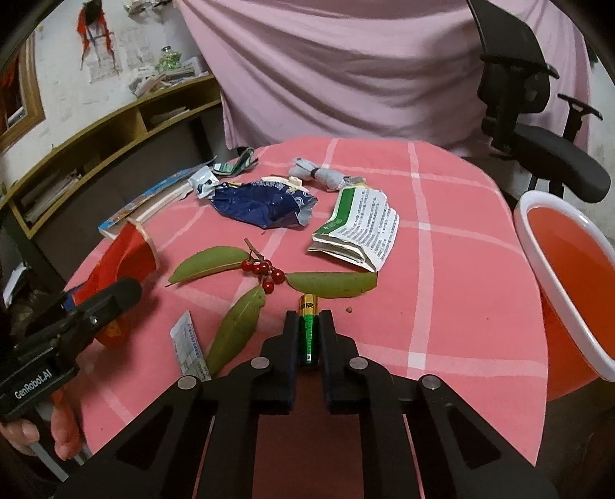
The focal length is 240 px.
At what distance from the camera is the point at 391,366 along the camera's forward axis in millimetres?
100

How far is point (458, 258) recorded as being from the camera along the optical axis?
5.40 inches

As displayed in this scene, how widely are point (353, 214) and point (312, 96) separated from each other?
2.934 ft

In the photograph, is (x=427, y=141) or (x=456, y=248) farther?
(x=427, y=141)

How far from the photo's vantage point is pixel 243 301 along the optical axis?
134 millimetres

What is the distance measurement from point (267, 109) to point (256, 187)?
34.98 inches

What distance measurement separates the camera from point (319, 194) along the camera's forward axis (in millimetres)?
219

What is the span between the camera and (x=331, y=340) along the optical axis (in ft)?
0.30

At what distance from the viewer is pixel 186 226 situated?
215 millimetres

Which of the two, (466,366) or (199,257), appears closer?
(466,366)

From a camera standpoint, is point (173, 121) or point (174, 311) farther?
point (173, 121)

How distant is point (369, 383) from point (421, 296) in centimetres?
7.7

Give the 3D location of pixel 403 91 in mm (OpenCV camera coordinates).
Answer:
(380, -639, 688)

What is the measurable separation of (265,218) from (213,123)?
126.0 centimetres

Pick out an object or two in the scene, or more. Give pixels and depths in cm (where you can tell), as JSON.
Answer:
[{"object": "small sachet", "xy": [188, 346], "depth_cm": 11.8}, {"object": "torn green-and-white carton", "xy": [357, 230], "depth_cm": 15.6}, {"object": "pink checked tablecloth", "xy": [441, 269], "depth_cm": 13.4}, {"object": "crumpled blue wrapper", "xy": [261, 204], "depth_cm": 19.8}, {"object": "red basin", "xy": [568, 276]}]

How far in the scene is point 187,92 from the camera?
814mm

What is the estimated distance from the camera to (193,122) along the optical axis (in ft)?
3.59

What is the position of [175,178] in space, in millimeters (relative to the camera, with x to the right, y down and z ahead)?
(-210, -127, 326)
